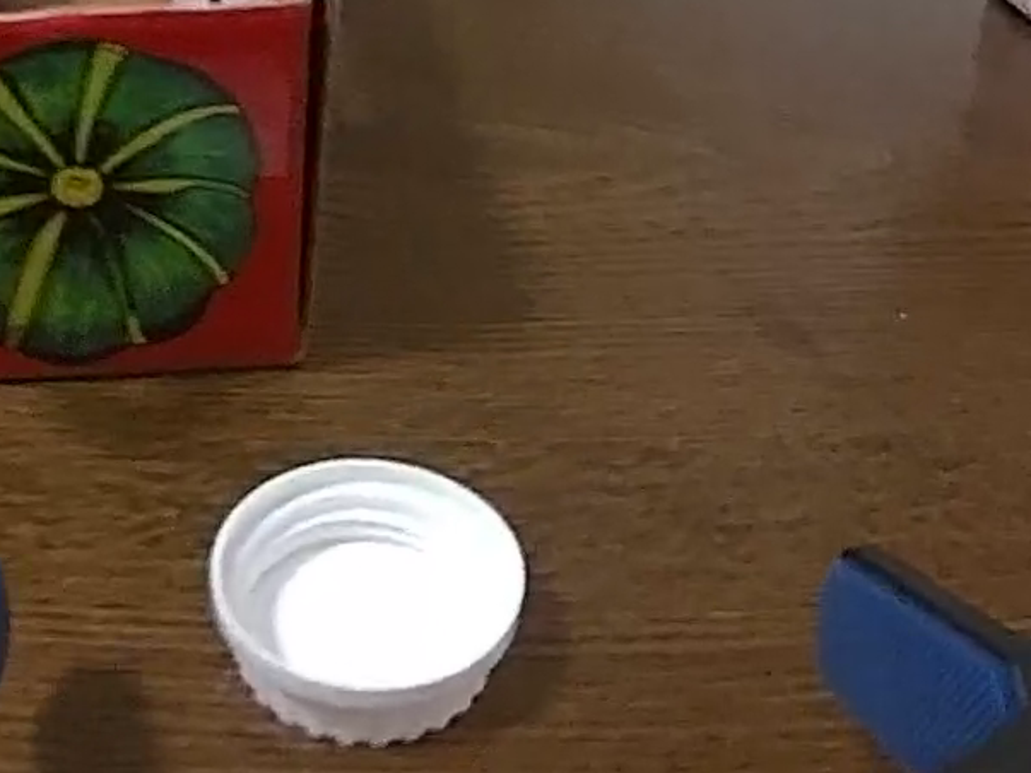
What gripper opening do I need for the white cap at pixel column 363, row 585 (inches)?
1.6 inches
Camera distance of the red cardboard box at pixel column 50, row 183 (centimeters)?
18.8 centimeters
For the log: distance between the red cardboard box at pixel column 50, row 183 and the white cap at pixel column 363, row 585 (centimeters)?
7.7 centimeters
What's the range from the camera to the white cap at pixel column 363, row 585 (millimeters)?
166 millimeters
